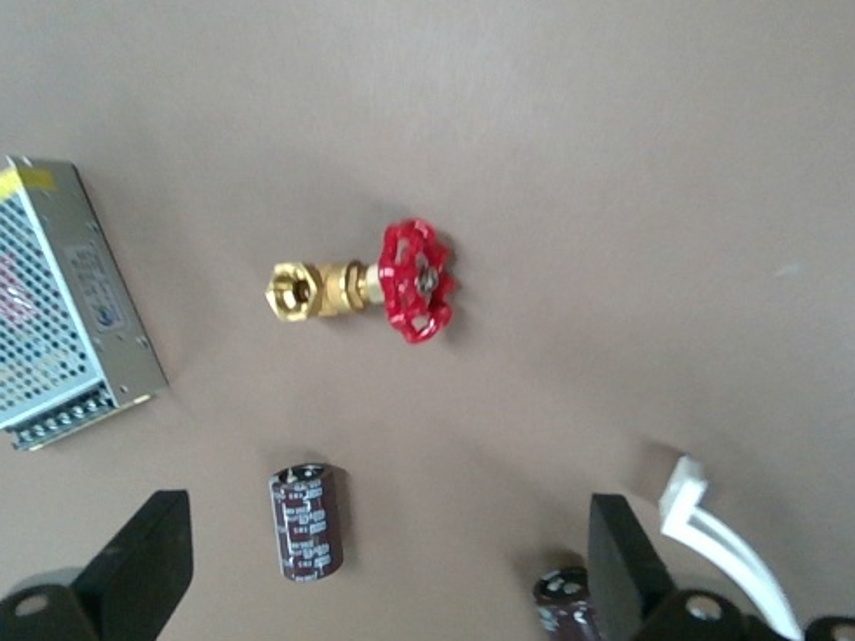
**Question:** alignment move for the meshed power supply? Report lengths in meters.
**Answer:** left: 0.191, up: 0.033

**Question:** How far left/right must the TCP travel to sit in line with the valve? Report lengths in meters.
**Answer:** left: 0.014

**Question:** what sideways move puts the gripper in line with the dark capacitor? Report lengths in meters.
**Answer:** left: 0.048

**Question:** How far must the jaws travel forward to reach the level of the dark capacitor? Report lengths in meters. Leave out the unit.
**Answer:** 0.139

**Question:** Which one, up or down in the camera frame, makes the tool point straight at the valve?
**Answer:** up

